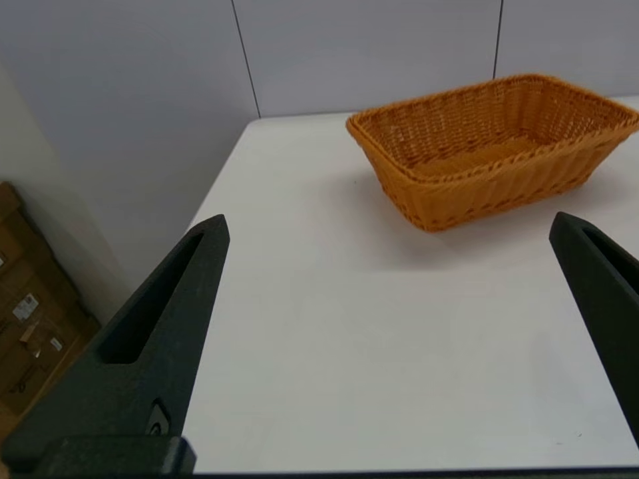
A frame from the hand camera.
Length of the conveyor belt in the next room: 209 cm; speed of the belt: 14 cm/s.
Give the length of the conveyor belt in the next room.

209 cm

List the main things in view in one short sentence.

A brown wicker basket, a white table, grey panels, cardboard boxes and two dark gripper fingers are in view.

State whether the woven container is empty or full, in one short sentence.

The woven container looks empty.

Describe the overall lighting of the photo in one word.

Bright

Could you figure out which of the point at (x=96, y=360) and the point at (x=598, y=74) is farther away?

That would be the point at (x=598, y=74).

How much deeper does the point at (x=538, y=49) sit in the image than the point at (x=604, y=313)?

My estimate is 54.9 cm.

Tell me how far into the scene the basket at (x=494, y=146) sits, measured from the camera.

It's roughly 58.1 cm from the lens.

